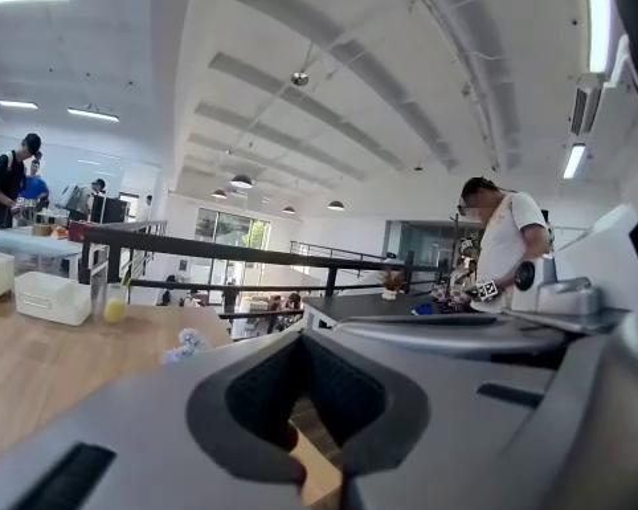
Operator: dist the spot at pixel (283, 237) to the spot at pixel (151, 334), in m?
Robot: 6.39 metres
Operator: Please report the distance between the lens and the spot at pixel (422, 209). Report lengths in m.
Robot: 5.40 metres
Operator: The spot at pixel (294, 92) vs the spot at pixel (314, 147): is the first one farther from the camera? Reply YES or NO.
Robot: NO
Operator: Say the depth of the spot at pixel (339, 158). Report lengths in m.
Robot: 5.65 metres
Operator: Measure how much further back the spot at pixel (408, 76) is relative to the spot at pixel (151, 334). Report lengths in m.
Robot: 1.66 metres
